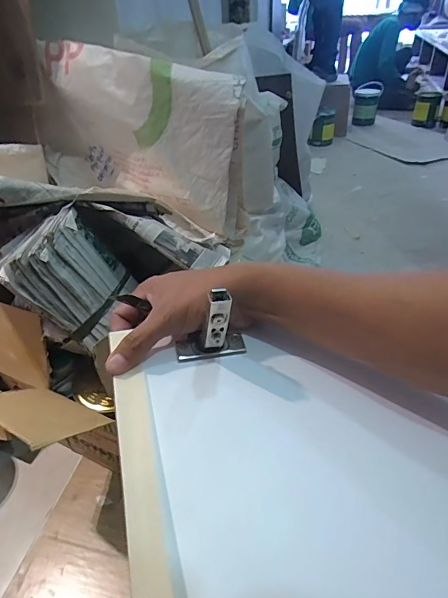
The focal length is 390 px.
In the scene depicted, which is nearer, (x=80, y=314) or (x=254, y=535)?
(x=254, y=535)

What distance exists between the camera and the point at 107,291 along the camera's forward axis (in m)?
0.698

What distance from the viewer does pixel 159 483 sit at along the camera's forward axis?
267 millimetres

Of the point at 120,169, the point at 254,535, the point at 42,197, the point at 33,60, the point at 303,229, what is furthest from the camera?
the point at 303,229

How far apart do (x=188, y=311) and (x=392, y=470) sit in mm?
194

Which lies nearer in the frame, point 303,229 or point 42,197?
point 42,197

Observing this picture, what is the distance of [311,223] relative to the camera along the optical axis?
1466mm

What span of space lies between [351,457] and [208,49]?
98.0 centimetres

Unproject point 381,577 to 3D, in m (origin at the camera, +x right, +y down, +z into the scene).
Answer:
(0.099, 0.174, 0.248)

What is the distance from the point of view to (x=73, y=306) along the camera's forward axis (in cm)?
66.1

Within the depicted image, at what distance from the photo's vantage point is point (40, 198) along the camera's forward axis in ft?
2.127

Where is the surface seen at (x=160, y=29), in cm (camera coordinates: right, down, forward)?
(-15.1, -63.7, 93.6)

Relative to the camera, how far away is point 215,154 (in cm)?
71.0

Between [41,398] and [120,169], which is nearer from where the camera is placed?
[41,398]

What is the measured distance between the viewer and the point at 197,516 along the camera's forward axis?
0.258 metres

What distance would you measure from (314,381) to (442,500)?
12.0 centimetres

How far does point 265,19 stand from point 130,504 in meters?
2.383

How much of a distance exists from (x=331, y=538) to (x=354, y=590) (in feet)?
0.096

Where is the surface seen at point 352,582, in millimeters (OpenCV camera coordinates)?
(80, 175, 244)

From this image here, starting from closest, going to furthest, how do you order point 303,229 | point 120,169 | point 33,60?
point 33,60 → point 120,169 → point 303,229

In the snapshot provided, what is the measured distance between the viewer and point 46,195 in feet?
2.140

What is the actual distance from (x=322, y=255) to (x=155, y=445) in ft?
4.253

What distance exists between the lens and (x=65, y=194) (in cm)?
66.8
